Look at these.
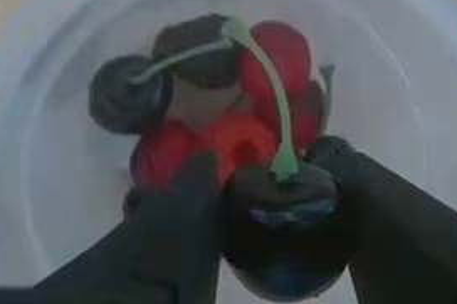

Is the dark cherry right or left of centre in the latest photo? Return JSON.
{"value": "left"}
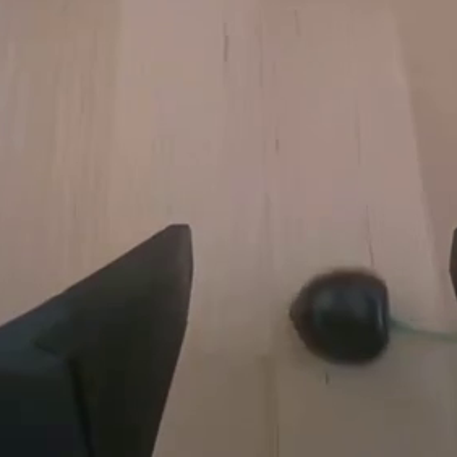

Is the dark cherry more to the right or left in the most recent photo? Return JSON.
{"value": "right"}
